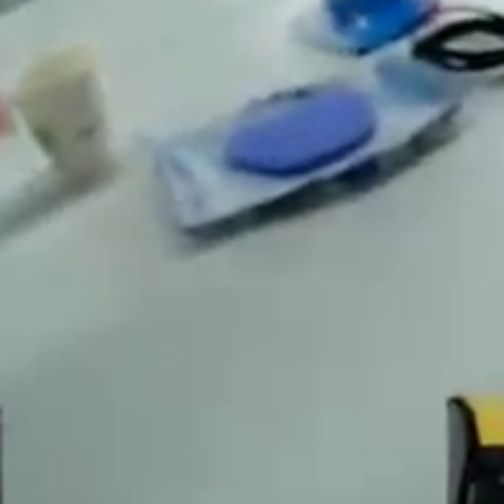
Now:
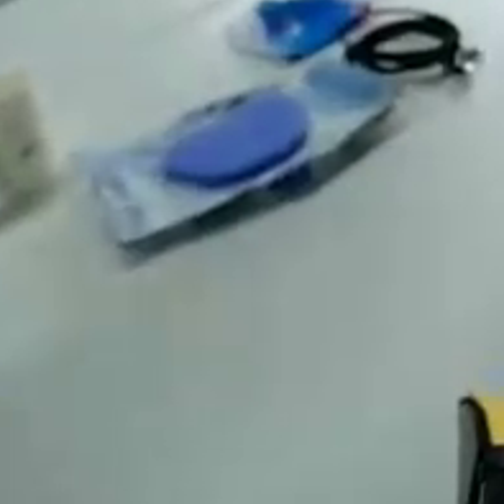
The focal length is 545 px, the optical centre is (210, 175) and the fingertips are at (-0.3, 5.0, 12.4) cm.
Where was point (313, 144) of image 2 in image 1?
[379, 138]
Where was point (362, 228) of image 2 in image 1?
[423, 228]
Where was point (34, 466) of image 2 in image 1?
[67, 453]
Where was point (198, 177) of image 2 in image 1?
[262, 166]
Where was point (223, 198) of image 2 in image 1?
[288, 188]
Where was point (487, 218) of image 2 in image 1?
out of view
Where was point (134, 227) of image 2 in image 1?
[195, 213]
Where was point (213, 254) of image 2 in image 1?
[273, 245]
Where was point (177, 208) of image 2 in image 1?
[240, 196]
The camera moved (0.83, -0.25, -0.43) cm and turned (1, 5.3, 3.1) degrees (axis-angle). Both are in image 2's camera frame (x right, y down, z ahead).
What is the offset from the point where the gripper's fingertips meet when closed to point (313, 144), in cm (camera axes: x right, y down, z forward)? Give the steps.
Same point in image 1: (379, 138)
Lens distortion: too large to triangulate
Depth ≈ 35.2 cm
Right of the camera = (x - centre x) · depth / focal length = (313 - 210) · 35.2 / 545 = 6.7 cm
Down from the camera = (y - centre y) · depth / focal length = (144 - 175) · 35.2 / 545 = -2.0 cm
From the fingertips = (right, down, depth) - fingertips = (6.7, -2.0, 35.2) - (-0.3, 5.0, 12.4) = (7.0, -7.0, 22.8) cm
Between the fingers? no
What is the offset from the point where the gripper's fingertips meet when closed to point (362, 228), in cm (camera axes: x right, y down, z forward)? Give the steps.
Same point in image 1: (423, 228)
Lens distortion: too large to triangulate
Depth ≈ 29.2 cm
Right of the camera ≈ 8.4 cm
Down from the camera ≈ 2.9 cm
From the fingertips = (right, down, depth) - fingertips = (8.4, 2.9, 29.2) - (-0.3, 5.0, 12.4) = (8.7, -2.1, 16.8) cm
Between the fingers? no
